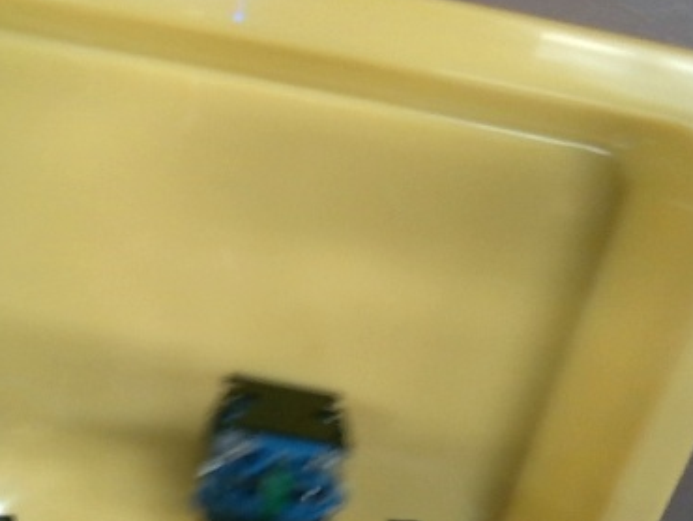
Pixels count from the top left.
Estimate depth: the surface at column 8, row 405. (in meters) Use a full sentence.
The distance from the camera to the surface at column 8, row 405 is 0.192 m.
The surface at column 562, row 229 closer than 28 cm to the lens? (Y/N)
Y
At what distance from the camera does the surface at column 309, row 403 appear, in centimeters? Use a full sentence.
Looking through the camera, the surface at column 309, row 403 is about 19.1 cm away.
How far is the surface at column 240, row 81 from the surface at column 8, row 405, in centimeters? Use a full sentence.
As the crow flies, the surface at column 240, row 81 to the surface at column 8, row 405 is 11.0 cm.
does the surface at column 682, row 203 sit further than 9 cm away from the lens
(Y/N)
Y
